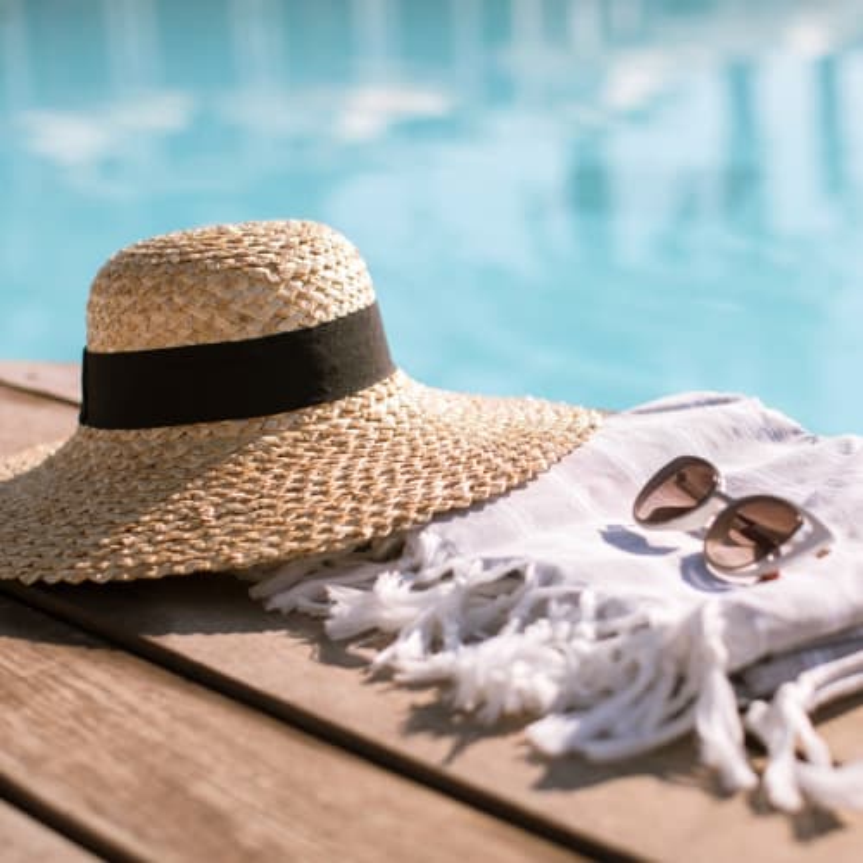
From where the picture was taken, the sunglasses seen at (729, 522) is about 120cm away.
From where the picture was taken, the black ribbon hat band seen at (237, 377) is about 137cm away.
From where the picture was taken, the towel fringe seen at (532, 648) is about 114cm away.
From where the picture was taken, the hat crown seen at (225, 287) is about 137cm away.
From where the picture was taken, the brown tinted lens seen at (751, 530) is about 119cm away.
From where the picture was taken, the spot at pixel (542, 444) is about 141cm away.
